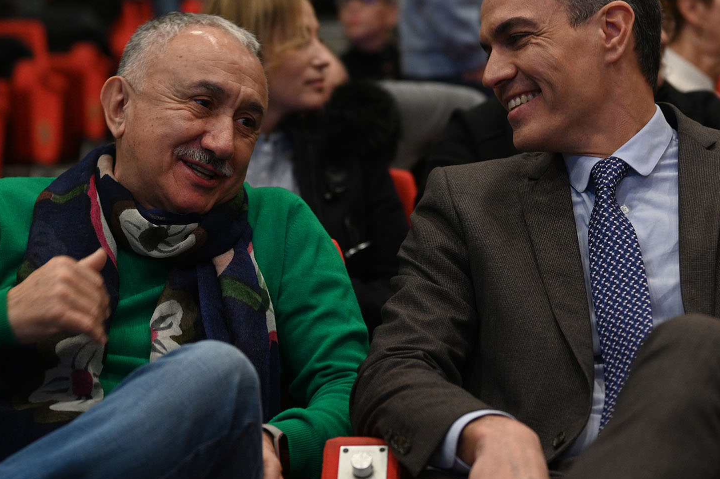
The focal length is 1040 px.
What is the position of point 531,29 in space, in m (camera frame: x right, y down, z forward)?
(0.32, -0.39, 1.92)

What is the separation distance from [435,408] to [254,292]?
45 cm

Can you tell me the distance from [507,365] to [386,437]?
0.89 ft

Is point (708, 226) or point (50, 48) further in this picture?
point (50, 48)

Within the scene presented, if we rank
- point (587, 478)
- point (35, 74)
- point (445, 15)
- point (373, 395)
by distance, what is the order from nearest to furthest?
1. point (587, 478)
2. point (373, 395)
3. point (445, 15)
4. point (35, 74)

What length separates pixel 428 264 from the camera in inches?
73.9

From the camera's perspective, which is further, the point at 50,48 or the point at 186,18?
the point at 50,48

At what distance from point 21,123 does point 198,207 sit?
14.4 ft

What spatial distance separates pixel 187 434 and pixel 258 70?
2.71ft

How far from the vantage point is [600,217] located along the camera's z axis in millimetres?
1842

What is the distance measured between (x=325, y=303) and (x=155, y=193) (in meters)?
0.39

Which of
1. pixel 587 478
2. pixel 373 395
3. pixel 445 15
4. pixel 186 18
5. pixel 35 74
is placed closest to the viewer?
pixel 587 478

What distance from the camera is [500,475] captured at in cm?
148

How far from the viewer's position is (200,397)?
1.47 m

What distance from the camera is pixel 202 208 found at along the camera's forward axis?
1.93 metres

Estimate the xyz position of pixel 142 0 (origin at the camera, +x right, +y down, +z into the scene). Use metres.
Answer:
(-1.74, -1.91, 8.27)

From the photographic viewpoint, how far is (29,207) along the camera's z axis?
6.33 feet

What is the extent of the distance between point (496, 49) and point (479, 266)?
434 millimetres

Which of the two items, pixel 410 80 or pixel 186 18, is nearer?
pixel 186 18

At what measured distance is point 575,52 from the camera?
1914 millimetres

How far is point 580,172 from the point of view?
192 centimetres

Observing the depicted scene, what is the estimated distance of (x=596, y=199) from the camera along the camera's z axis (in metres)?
1.87

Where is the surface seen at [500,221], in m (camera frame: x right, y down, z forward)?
(0.26, -0.03, 1.88)
